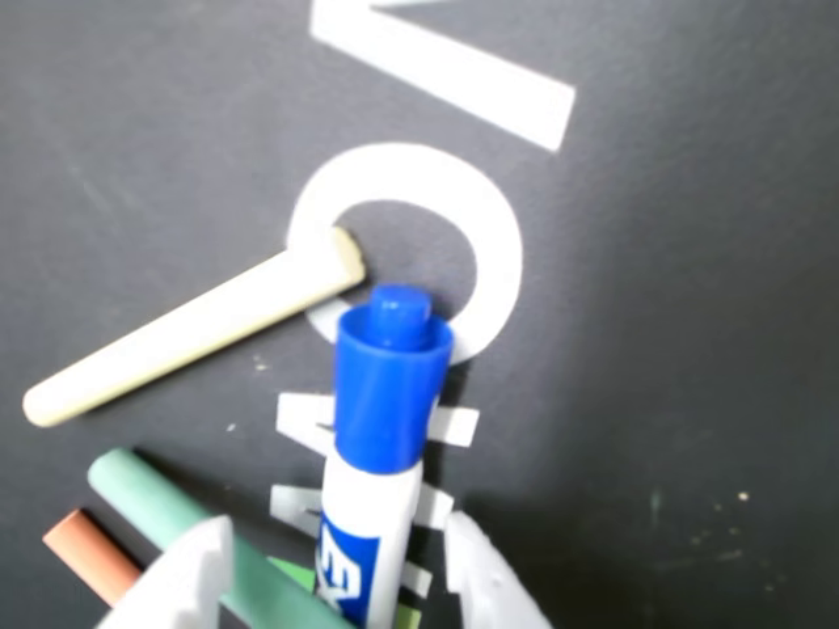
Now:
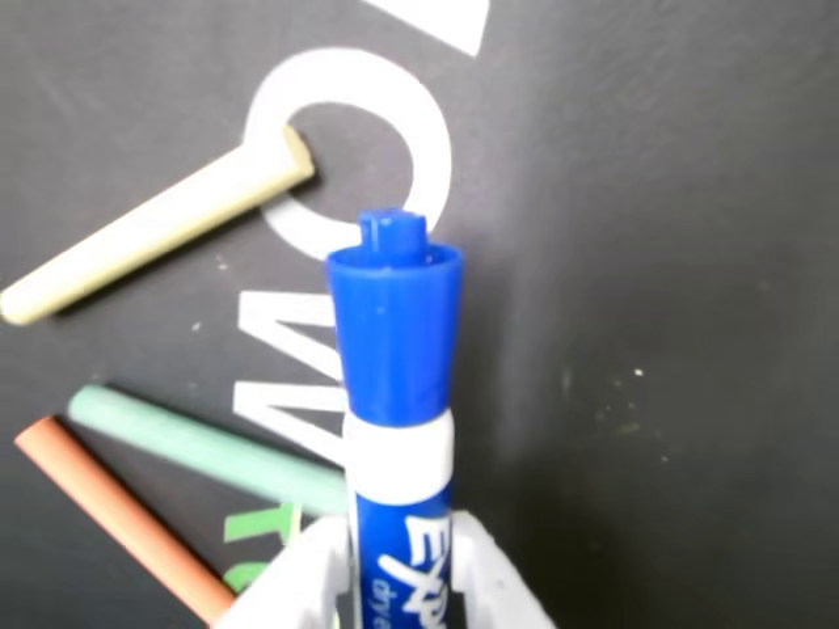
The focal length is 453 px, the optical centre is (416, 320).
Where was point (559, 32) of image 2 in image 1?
[655, 122]
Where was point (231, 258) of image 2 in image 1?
[270, 359]
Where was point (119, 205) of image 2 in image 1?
[153, 302]
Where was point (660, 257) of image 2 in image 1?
[774, 370]
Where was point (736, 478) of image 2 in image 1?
out of view
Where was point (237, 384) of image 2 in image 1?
[274, 488]
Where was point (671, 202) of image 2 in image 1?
[790, 310]
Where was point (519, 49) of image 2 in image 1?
[607, 141]
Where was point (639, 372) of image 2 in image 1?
[743, 496]
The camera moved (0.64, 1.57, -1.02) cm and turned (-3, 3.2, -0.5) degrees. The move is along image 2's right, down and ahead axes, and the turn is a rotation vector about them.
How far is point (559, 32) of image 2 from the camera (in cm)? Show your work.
Same point in image 1: (655, 122)
Lens distortion: small
Corrected for the turn = (655, 122) rotated by (3, -3.2, 0.5) degrees = (631, 101)
Shift in x = 631 − 559 = 72 px
Pixels from centre = 631 − 416 = 215 px
Depth = (focal length × move right − pixels from centre × move ahead) / shift = (453 × 0.64 − 215 × (-1.02)) / 72 = (289.92 − (-219.3)) / 72 = 509.22 / 72 = 7.1 cm
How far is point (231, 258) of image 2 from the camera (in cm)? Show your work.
Same point in image 1: (270, 359)
Lens distortion: small
Corrected for the turn = (270, 359) rotated by (3, -3.2, 0.5) degrees = (242, 334)
Shift in y = 334 − 258 = 76 px
Pixels from centre = 334 − 320 = 14 px
Depth = (focal length × move down − pixels from centre × move ahead) / shift = (453 × 1.57 − 14 × (-1.02)) / 76 = (711.21 − (-14.28)) / 76 = 725.49 / 76 = 9.5 cm
